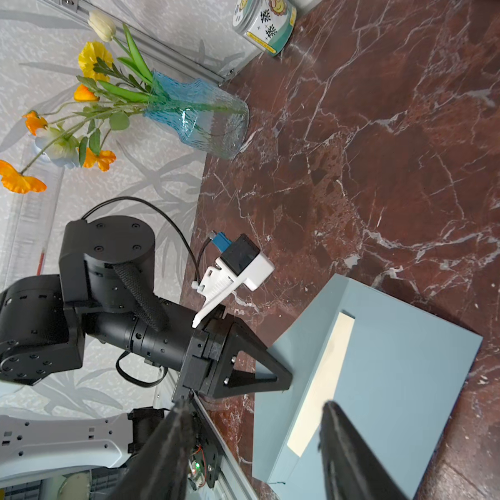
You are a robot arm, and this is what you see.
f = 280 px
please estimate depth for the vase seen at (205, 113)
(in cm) 55.5 centimetres
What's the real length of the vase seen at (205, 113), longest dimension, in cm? 19.4 centimetres
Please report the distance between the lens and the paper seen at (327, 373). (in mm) 272 millimetres
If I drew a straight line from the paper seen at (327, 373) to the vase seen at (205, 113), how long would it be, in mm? 491 millimetres
